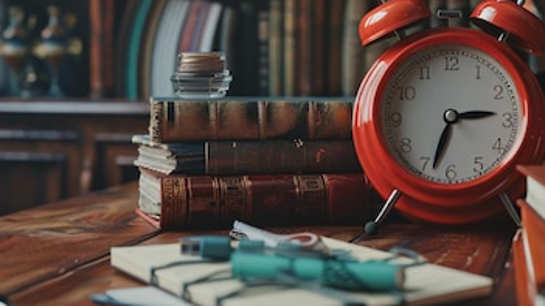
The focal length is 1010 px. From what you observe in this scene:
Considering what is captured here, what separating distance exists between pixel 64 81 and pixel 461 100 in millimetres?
1842

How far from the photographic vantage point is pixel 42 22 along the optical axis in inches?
116

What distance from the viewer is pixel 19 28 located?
278cm

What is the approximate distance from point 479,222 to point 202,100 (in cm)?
37

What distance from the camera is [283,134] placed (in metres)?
1.26

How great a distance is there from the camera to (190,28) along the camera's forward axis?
8.84 feet

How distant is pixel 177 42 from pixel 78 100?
0.30 m

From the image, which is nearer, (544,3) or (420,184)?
(420,184)

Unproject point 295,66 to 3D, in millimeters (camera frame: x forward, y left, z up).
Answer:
(2610, -60, 225)

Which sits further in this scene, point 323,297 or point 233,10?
point 233,10

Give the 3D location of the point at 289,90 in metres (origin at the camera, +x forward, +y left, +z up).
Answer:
(2.61, -0.04, 0.16)

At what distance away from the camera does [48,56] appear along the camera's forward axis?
9.11 feet

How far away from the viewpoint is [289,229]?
120 cm

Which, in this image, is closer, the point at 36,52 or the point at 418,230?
the point at 418,230

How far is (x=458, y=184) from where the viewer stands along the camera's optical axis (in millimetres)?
1171

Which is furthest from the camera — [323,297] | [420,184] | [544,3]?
[544,3]

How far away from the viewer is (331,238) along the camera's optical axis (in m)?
1.12

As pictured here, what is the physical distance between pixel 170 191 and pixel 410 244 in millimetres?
296

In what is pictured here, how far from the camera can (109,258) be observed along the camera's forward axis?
103cm

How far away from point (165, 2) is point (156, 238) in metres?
1.67

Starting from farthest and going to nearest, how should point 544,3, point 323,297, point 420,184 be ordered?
point 544,3 > point 420,184 > point 323,297

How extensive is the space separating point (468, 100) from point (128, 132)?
1.56m

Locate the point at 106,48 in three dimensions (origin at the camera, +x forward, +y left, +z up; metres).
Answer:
(2.71, 0.45, 0.28)
